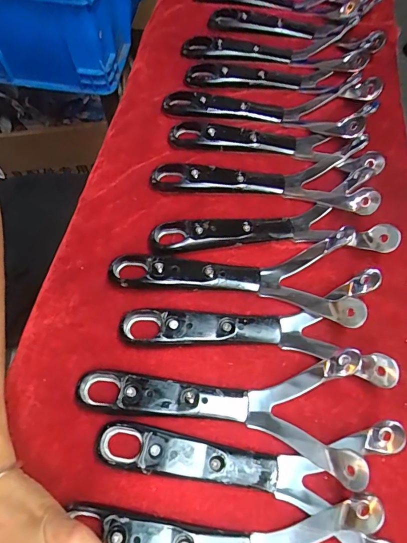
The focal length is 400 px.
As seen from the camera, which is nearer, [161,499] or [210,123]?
[161,499]

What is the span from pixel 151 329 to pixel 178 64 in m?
0.306

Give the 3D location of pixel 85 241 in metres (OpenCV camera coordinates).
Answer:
(-0.105, -0.027, 0.355)

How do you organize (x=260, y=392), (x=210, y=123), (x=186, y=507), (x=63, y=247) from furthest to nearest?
(x=210, y=123) > (x=63, y=247) > (x=260, y=392) > (x=186, y=507)

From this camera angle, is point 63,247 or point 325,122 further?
point 325,122

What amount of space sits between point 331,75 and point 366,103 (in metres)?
0.068

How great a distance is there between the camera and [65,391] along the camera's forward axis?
0.977 feet

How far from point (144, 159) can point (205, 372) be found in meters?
0.218

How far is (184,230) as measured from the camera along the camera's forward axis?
0.349m

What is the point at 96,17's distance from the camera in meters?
0.503

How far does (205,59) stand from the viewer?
1.470 ft

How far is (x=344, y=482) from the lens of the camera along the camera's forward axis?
0.250 metres

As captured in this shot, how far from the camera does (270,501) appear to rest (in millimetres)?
265

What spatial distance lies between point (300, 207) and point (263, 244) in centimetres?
5.6

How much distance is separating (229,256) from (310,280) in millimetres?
71

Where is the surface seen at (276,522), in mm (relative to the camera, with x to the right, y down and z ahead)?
(48, 164, 260)

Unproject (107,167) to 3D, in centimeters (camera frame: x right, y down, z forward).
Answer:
(-9.7, -10.5, 40.4)

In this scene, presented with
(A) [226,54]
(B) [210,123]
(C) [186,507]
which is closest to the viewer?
(C) [186,507]

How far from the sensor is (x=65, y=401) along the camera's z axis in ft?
0.969

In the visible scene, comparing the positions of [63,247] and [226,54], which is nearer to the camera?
[63,247]

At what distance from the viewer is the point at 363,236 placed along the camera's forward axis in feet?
1.105

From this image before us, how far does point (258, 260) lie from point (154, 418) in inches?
6.03

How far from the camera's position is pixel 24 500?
23.1cm
